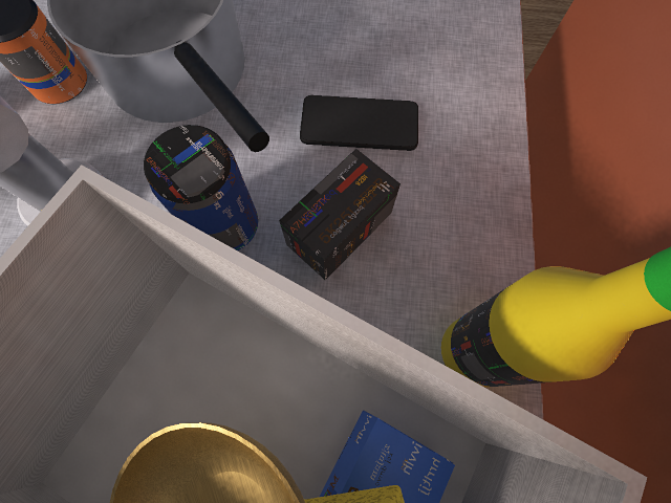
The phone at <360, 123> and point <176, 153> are 257 mm apart.
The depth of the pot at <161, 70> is 468 mm.
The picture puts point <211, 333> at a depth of 459 mm.
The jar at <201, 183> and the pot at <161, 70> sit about 197 mm from each other.
